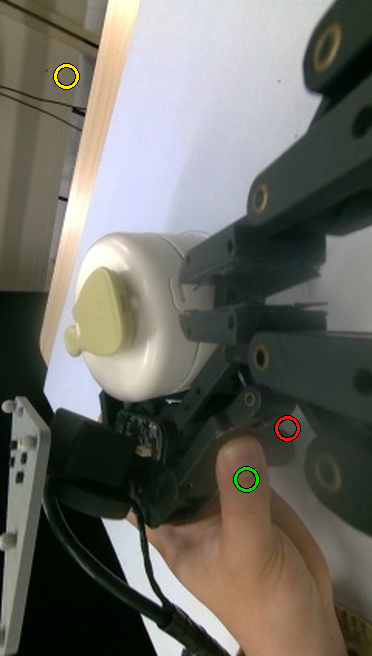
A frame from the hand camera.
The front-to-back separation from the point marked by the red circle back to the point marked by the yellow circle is 97.5cm.
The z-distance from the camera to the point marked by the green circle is 12.5cm.
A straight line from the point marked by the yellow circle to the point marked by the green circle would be 150.9cm long.
